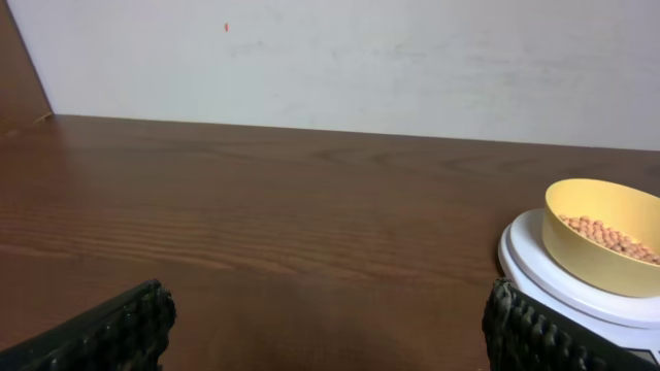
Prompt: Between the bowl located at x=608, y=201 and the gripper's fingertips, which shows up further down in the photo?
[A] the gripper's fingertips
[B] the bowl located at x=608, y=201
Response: [A]

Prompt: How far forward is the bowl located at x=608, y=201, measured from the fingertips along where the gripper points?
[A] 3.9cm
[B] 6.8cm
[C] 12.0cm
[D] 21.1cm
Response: [D]

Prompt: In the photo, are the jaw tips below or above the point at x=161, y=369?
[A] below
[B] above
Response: [B]

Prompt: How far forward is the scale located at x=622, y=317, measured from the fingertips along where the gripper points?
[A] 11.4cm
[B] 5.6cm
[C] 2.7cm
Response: [A]

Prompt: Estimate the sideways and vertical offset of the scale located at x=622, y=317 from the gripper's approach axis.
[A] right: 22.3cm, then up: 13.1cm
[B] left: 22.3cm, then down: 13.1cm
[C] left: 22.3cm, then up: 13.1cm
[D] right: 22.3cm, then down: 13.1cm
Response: [D]

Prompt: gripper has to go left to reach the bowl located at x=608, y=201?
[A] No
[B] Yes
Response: [A]

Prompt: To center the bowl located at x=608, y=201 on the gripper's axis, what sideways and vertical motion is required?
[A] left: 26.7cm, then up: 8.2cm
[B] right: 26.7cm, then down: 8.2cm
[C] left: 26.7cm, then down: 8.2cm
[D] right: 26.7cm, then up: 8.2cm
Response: [B]

